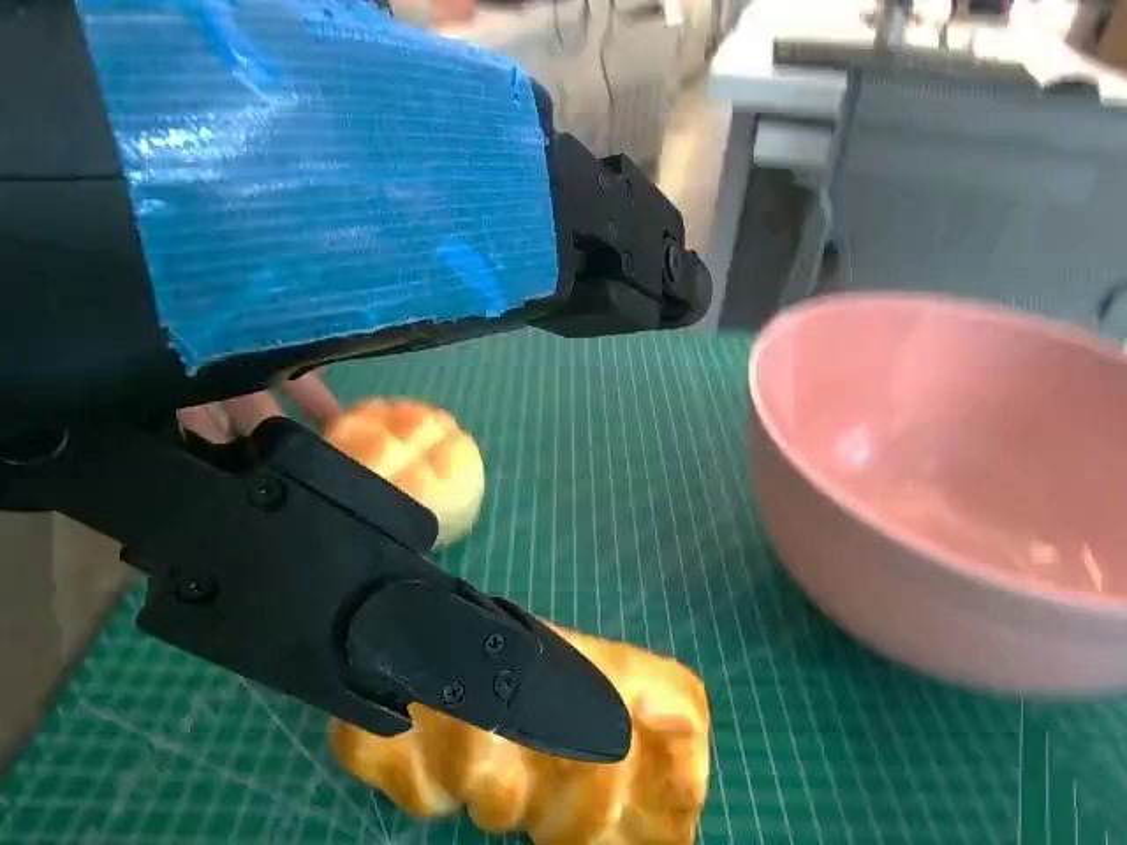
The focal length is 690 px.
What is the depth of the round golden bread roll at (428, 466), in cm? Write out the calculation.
Physical size ≈ 7.4 cm
Edges: (363, 402), (477, 514)
Size in the image = sqrt((477 - 363)^2 + (514 - 402)^2) = 160 px
Distance = focal length * physical size / size in the image = 690 * 7.4 / 160 = 31.9 cm
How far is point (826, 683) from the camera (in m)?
0.264
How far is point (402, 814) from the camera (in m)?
0.215
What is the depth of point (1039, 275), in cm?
101.8
